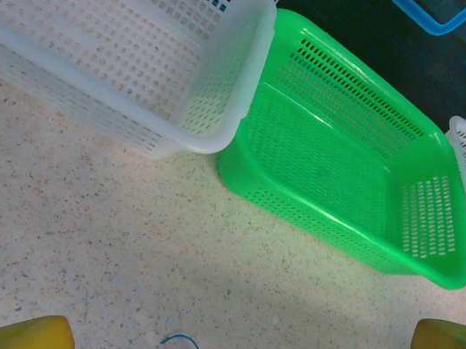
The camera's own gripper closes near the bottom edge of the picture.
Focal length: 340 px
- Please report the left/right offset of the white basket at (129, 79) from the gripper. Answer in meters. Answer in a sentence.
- Relative to the jaws, the side-to-side position of the white basket at (129, 79) is 0.124 m left.
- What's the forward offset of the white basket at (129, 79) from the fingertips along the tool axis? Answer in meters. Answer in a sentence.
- Ignoring sideways offset, the white basket at (129, 79) is ahead of the fingertips along the tool axis by 0.331 m.
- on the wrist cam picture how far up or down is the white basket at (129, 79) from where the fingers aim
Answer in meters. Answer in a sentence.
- In the wrist view, the vertical jog that puts the tool tip in line with the white basket at (129, 79) is 0.031 m up.
